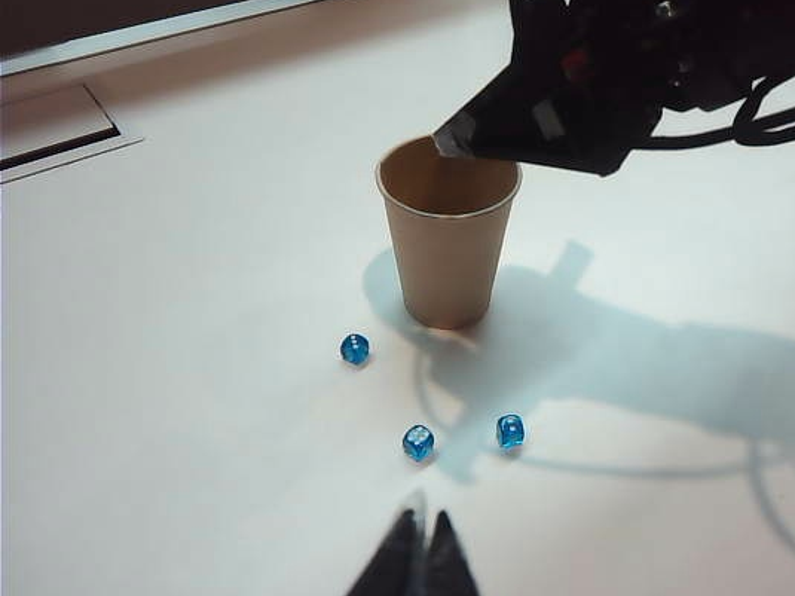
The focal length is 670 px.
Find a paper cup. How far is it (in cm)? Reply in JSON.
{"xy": [448, 202], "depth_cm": 39.5}
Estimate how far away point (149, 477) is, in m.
0.313
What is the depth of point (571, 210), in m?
0.476
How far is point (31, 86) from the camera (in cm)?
55.0
